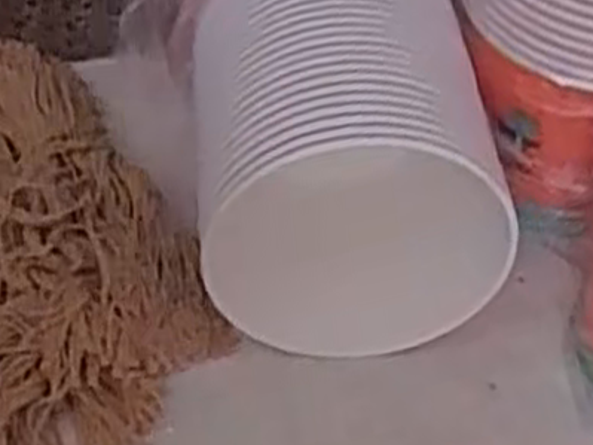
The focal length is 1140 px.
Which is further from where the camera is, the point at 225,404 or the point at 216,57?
the point at 216,57

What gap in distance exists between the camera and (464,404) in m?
0.649

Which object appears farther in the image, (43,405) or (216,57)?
(216,57)

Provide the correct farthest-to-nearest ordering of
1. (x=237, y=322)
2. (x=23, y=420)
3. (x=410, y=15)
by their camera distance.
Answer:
1. (x=410, y=15)
2. (x=237, y=322)
3. (x=23, y=420)

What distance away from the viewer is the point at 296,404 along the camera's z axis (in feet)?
2.071

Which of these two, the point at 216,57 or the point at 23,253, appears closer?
the point at 23,253

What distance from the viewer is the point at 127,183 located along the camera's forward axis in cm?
70.2

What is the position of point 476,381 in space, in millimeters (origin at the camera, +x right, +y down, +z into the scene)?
(104, 92, 662)

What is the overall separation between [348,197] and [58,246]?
183 millimetres

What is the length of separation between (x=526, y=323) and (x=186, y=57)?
283 mm

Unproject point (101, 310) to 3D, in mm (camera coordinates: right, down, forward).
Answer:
(-107, 48, 620)

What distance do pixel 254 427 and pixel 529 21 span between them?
0.274 m

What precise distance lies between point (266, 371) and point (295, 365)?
0.017m

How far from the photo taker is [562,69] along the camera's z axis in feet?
2.143

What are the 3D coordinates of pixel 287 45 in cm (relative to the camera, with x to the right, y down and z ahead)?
(-0.6, -11.8, 76.6)

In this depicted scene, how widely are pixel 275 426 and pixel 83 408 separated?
4.12 inches

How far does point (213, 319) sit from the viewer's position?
65.2 centimetres

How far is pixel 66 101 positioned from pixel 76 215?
12.1 centimetres

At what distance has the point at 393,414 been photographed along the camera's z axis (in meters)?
0.635

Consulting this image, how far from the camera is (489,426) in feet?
2.101

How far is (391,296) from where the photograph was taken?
2.264 ft

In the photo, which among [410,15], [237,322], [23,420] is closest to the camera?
[23,420]

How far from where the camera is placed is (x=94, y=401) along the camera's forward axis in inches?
23.79
